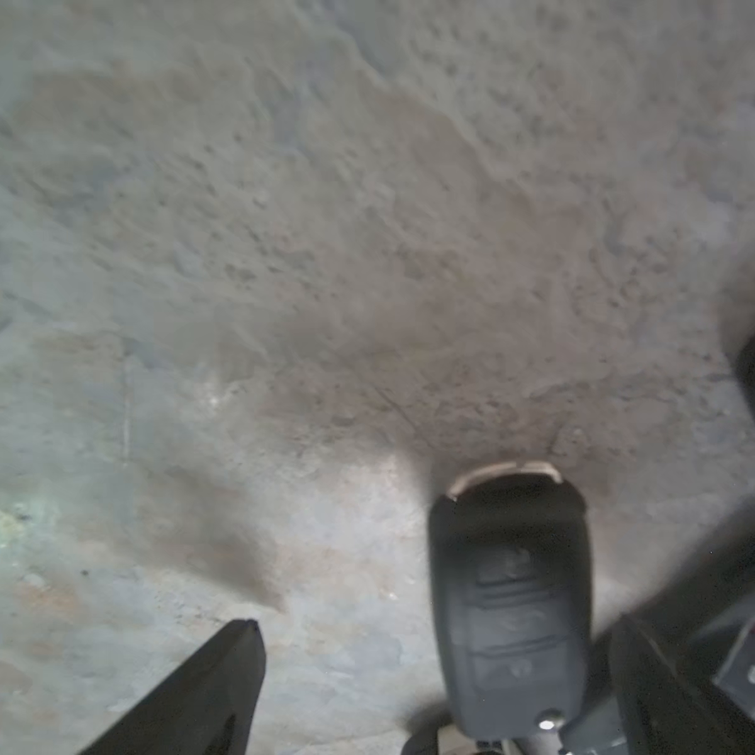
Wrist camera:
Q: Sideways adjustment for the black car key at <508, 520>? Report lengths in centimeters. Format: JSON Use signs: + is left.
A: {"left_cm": -1.3}
